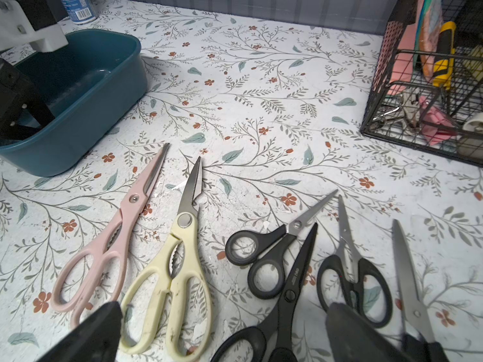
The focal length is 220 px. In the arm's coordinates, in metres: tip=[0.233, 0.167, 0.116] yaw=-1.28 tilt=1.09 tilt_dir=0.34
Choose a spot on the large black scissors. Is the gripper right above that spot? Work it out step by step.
Large black scissors: at (353, 288)
Spot straight below the gripper: (237, 334)
Offset right in the picture ~ 0.102 m
Offset up in the picture ~ 0.032 m
Picture right, in the arm's axes = (cos(yaw), sin(yaw)) = (cos(-1.28), sin(-1.28)) = (0.287, -0.958)
Picture up, in the arm's axes = (-sin(yaw), cos(yaw)) = (0.958, 0.287)
Move = offset right * picture right + offset up * picture up = 0.102 * (0.287, -0.958) + 0.032 * (0.958, 0.287) = (0.060, -0.089) m
New position = tip + move = (0.233, 0.167) + (0.060, -0.089) = (0.293, 0.078) m
Length of the move = sqrt(0.060**2 + (-0.089)**2) = 0.107 m
Lined up (within 0.02 m)? 0.107 >= 0.02, so no
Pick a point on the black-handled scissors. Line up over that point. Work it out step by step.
Black-handled scissors: at (288, 232)
Spot straight below the gripper: (237, 334)
Offset right in the picture ~ 0.053 m
Offset up in the picture ~ 0.082 m
Picture right, in the arm's axes = (cos(yaw), sin(yaw)) = (cos(-1.28), sin(-1.28)) = (0.287, -0.958)
Picture up, in the arm's axes = (-sin(yaw), cos(yaw)) = (0.958, 0.287)
Move = offset right * picture right + offset up * picture up = 0.053 * (0.287, -0.958) + 0.082 * (0.958, 0.287) = (0.094, -0.027) m
New position = tip + move = (0.233, 0.167) + (0.094, -0.027) = (0.327, 0.140) m
Length of the move = sqrt(0.094**2 + (-0.027)**2) = 0.098 m
Lined up already (within 0.02 m)? 0.098 >= 0.02, so no
